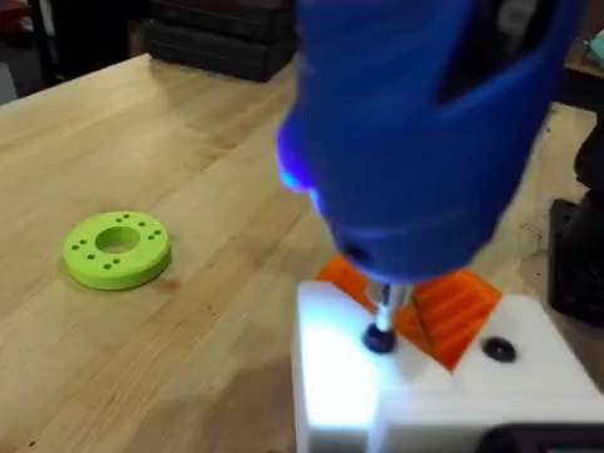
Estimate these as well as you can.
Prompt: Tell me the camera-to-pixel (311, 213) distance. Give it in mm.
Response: Roughly 500 mm.

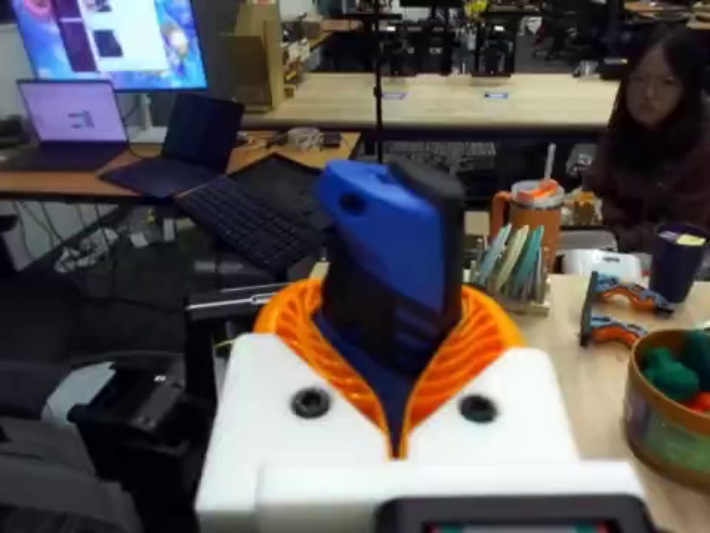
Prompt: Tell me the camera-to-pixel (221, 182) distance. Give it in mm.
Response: Roughly 1318 mm.

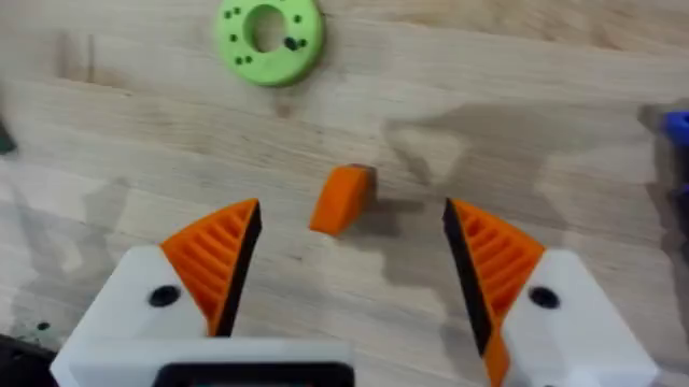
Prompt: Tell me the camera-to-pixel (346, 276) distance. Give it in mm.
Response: Roughly 349 mm.

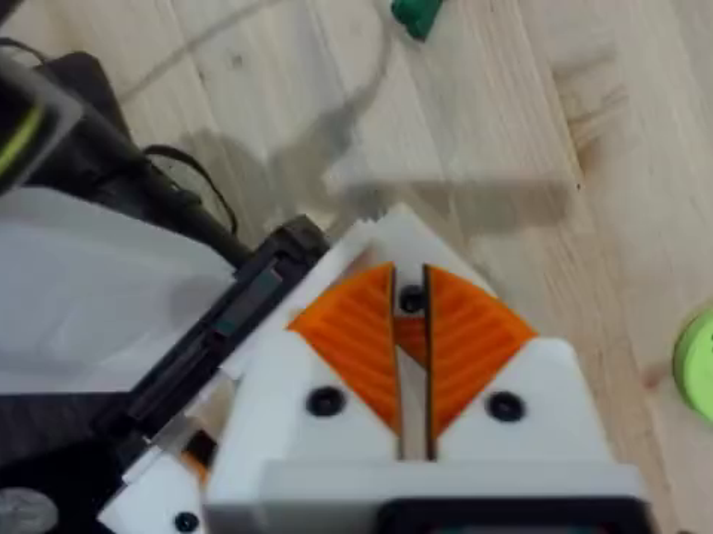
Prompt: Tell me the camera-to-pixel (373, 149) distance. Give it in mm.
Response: Roughly 377 mm.

